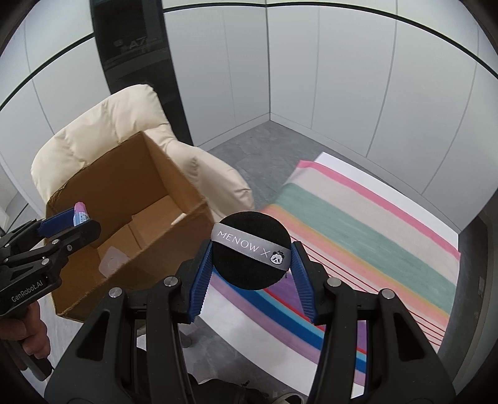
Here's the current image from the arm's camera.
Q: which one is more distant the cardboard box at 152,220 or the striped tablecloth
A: the cardboard box
